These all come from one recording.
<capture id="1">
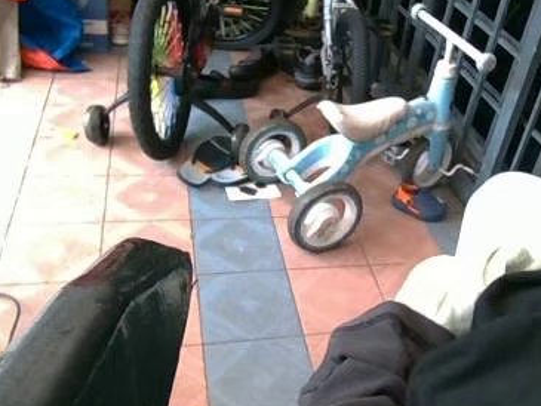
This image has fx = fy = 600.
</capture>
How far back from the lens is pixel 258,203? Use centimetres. ~143 cm
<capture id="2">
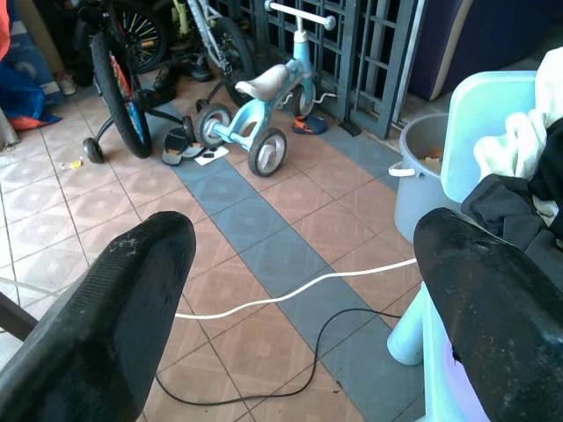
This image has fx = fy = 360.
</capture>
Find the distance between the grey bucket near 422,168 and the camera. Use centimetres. ~85 cm
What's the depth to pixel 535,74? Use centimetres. ~42 cm
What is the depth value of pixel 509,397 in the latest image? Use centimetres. ~6 cm
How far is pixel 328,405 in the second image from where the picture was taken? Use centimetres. ~77 cm
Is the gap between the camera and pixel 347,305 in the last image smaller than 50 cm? no
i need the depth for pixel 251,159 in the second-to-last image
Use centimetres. ~145 cm
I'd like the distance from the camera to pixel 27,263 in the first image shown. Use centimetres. ~122 cm
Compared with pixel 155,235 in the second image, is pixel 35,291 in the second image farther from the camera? yes
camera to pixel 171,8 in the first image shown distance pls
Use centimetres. ~149 cm
